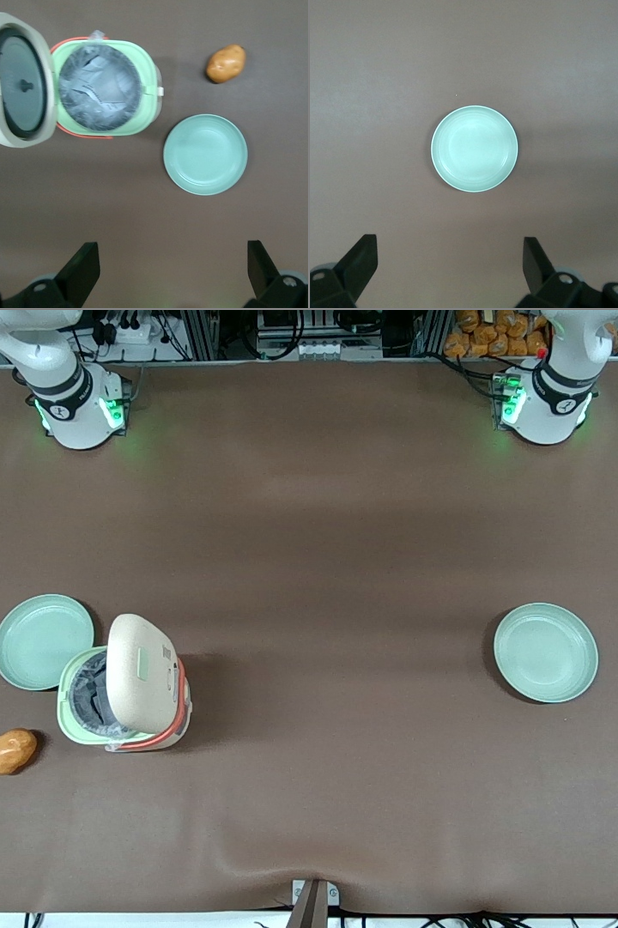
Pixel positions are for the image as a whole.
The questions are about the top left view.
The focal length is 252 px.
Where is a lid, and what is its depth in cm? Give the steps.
Pixel: (12, 78)
Edge pixels: (18, 19), (18, 147)
Size in the image = 147 − 19 = 128 px
Physical size ≈ 17.2 cm
Depth = focal length × physical size / size in the image = 252 × 17.2 / 128 = 33.9 cm
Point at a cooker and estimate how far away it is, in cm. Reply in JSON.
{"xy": [104, 87], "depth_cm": 42.4}
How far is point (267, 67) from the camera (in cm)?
58.2
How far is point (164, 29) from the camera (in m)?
0.57
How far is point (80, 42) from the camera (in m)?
0.40
